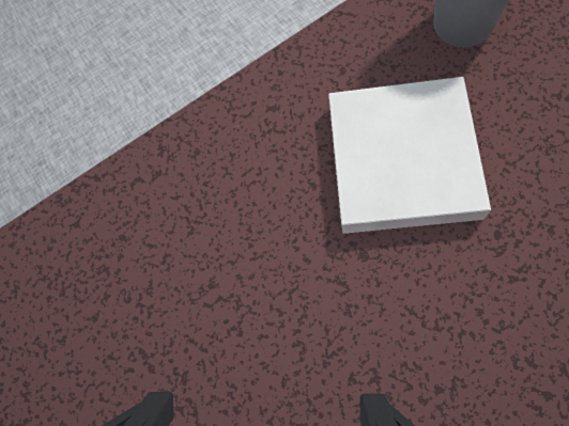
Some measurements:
(1) i need the depth for the box at (406, 156)
A: 783mm
B: 264mm
C: 545mm
D: 379mm
Solution: D
(2) closer to camera: the point at (504, 95) or the point at (73, 46)?
A: the point at (504, 95)
B: the point at (73, 46)
Solution: A
(3) What depth would a depth sensor at the camera report for the point at (366, 46)?
A: 295mm
B: 446mm
Solution: B
